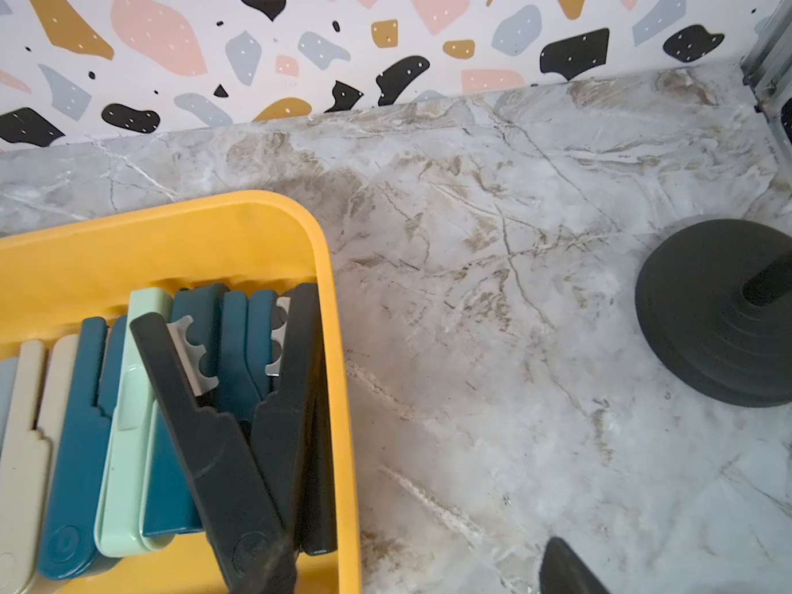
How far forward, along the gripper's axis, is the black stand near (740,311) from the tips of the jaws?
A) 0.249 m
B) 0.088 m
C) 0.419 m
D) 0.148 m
D

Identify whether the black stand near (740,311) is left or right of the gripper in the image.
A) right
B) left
A

